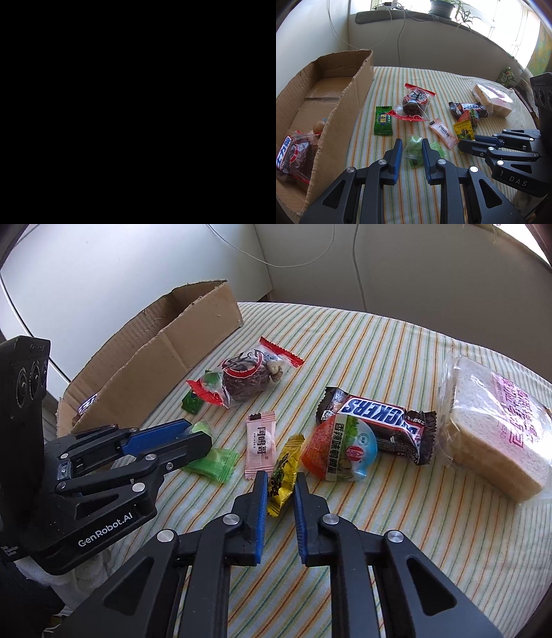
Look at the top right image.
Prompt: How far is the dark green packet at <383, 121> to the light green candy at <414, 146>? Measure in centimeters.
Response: The distance is about 5.5 cm.

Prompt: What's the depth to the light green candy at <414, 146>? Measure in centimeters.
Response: Looks like 11.6 cm.

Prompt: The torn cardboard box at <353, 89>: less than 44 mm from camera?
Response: no

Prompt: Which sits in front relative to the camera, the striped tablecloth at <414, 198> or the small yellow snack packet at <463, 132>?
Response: The striped tablecloth is closest.

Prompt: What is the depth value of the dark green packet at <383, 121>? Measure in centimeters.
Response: The dark green packet at <383, 121> sits about 13.9 cm away.

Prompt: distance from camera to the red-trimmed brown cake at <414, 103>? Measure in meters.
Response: I'd estimate 0.132 m.

